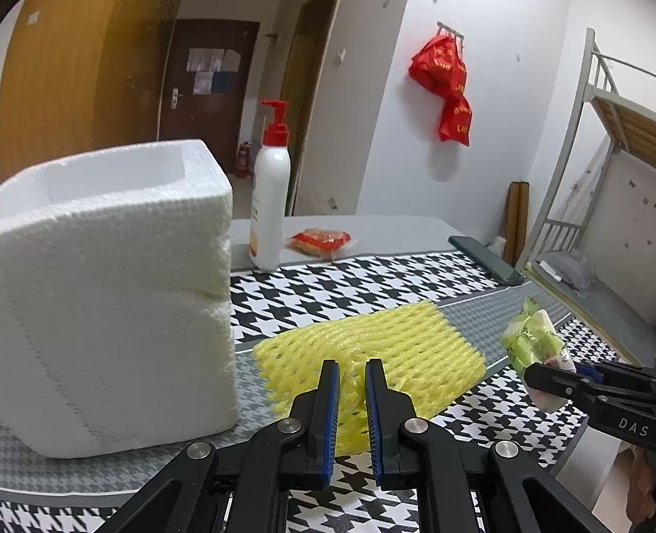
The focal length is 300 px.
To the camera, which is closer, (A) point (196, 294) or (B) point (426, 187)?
(A) point (196, 294)

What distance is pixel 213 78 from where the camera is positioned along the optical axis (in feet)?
9.30

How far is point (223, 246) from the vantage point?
11.2cm

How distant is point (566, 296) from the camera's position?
107.2 centimetres

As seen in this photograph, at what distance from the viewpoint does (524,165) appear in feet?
6.18

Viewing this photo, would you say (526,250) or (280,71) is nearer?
(526,250)

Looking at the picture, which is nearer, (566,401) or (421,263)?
(566,401)

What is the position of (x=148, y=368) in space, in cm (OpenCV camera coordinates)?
(-8.0, 4.2, 10.7)

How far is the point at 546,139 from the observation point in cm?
176.6

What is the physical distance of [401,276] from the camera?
0.40 meters

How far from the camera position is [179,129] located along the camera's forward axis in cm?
299.1

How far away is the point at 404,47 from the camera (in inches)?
42.68

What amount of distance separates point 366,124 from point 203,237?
144.0 centimetres

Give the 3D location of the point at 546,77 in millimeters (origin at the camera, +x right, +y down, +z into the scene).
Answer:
(1635, -1549, 1470)

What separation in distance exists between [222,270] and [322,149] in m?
1.81

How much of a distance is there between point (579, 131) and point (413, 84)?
1.52 metres

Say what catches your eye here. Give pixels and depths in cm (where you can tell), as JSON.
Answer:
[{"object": "white styrofoam box", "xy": [104, 294], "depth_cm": 8.4}, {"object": "yellow foam mesh fruit sleeve", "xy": [373, 347]}]

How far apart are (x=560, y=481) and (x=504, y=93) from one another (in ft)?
6.80
